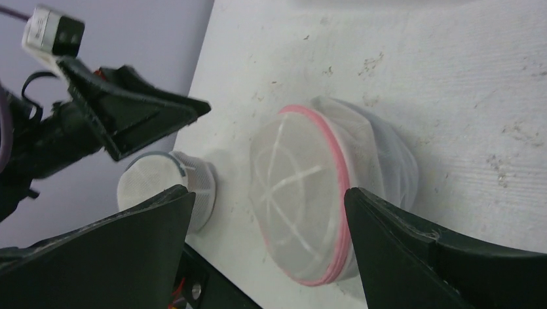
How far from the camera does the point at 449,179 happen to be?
262mm

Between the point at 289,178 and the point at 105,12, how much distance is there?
737mm

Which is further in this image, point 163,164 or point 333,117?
point 163,164

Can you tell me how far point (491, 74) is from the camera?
256 millimetres

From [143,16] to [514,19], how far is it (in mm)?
798

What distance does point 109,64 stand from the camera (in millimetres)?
721

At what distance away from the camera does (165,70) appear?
0.81 meters

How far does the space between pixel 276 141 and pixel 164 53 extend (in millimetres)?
682

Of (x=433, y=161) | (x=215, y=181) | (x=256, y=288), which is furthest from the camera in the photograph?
(x=215, y=181)

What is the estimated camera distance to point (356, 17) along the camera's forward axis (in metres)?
0.40

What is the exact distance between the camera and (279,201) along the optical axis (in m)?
0.25

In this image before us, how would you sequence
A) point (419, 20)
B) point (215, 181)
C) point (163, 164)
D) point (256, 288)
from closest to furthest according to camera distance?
point (419, 20), point (256, 288), point (163, 164), point (215, 181)

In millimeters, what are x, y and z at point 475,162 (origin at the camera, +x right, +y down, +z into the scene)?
(179, 7, 249)

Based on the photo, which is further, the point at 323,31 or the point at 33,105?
the point at 323,31

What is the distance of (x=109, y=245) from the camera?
75 mm

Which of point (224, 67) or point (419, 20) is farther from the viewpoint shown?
point (224, 67)

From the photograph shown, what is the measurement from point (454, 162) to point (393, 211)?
0.20 meters

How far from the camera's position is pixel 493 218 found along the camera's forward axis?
0.23 meters

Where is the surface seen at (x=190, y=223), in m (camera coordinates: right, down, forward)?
(-0.153, 0.127, 0.522)

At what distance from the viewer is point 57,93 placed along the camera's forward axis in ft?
2.17

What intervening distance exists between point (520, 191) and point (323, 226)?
6.28 inches

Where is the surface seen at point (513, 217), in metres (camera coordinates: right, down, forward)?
(0.189, 0.050, 0.221)

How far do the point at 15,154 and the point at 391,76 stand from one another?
1.381 feet
